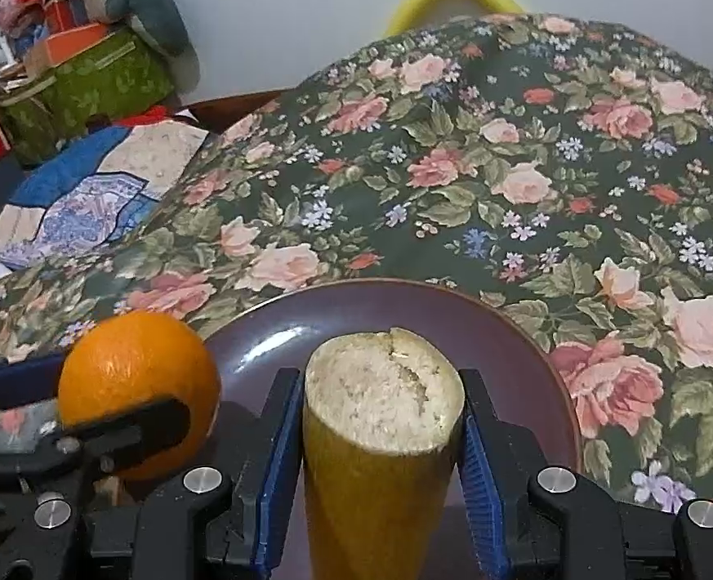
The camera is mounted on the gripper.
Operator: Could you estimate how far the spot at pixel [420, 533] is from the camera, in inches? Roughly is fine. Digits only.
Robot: 4
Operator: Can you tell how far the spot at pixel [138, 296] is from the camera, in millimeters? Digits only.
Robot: 324
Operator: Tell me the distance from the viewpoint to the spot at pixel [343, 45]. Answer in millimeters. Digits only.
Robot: 1366
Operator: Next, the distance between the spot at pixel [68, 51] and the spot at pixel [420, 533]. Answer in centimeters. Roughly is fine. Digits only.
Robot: 161
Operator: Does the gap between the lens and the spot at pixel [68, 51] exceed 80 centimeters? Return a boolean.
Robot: true
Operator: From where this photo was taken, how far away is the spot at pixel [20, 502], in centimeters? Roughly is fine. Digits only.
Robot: 9
